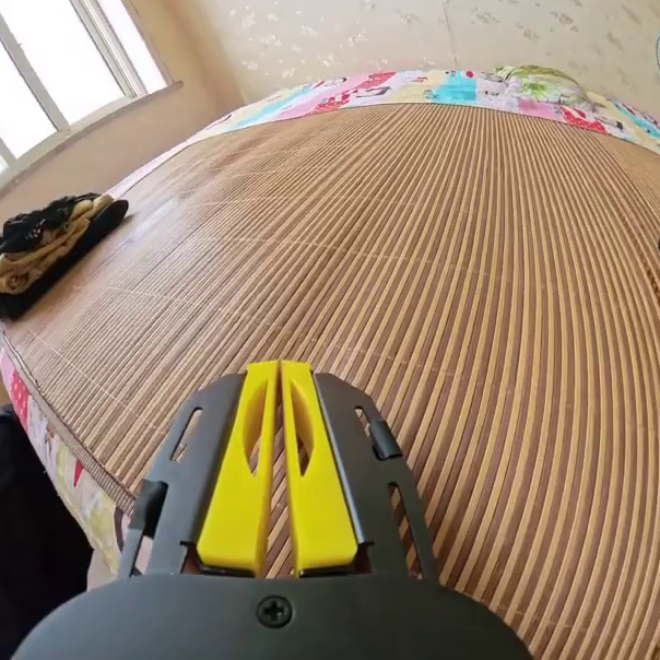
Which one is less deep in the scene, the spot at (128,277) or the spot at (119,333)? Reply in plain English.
Measured from the camera, the closer of the spot at (128,277) and the spot at (119,333) is the spot at (119,333).
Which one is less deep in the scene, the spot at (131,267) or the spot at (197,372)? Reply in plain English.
Measured from the camera, the closer of the spot at (131,267) and the spot at (197,372) is the spot at (197,372).
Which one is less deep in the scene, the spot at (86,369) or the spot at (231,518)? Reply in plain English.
Measured from the camera, the closer of the spot at (86,369) and the spot at (231,518) is the spot at (231,518).
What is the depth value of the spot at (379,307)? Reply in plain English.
Along the camera's viewing axis, the spot at (379,307) is 0.21 m out.
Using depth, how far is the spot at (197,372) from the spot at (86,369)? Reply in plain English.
As the crow flies, the spot at (197,372) to the spot at (86,369) is 0.14 m.
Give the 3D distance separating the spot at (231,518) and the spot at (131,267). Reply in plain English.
Measured point to point, the spot at (231,518) and the spot at (131,267) are 0.42 m apart.
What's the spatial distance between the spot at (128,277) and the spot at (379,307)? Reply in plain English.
Between the spot at (128,277) and the spot at (379,307), the distance is 0.33 m.
